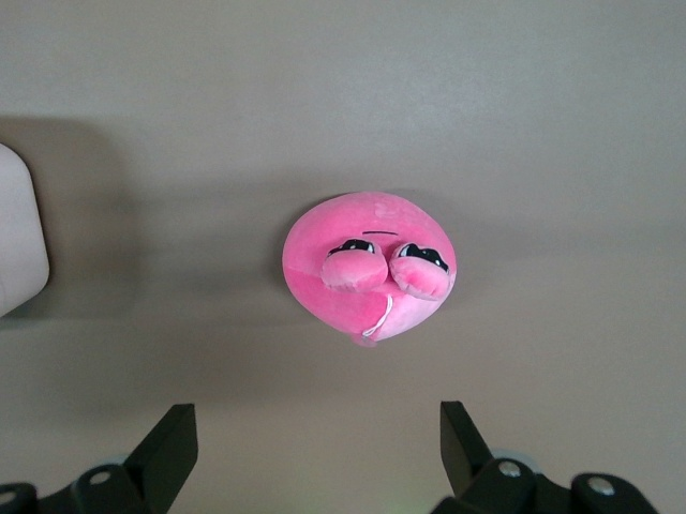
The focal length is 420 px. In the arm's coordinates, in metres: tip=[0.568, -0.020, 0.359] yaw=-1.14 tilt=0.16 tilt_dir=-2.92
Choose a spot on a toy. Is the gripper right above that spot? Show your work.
Toy: at (370, 262)
Where the gripper would land: (336, 274)
Offset right in the picture ~ 0.027 m
Offset up in the picture ~ 0.010 m
Picture right, in the arm's axes = (cos(yaw), sin(yaw)) = (cos(-1.14), sin(-1.14)) = (0.418, -0.909)
Picture up, in the arm's axes = (-sin(yaw), cos(yaw)) = (0.909, 0.418)
Move = offset right * picture right + offset up * picture up = 0.027 * (0.418, -0.909) + 0.010 * (0.909, 0.418) = (0.020, -0.020) m
Target = tip + move = (0.568, -0.020) + (0.020, -0.020) = (0.588, -0.040) m
Distance to move = sqrt(0.020**2 + (-0.020)**2) = 0.028 m
Lined up (within 0.02 m)? 0.028 >= 0.02, so no
